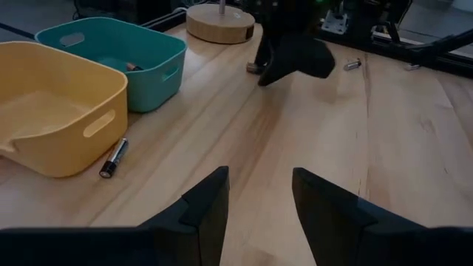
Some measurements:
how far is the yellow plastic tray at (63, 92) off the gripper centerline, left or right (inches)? left: 8.4 in
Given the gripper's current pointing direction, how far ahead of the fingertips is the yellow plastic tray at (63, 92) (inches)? 7.0 in
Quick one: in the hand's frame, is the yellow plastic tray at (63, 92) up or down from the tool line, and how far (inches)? up: 0.3 in
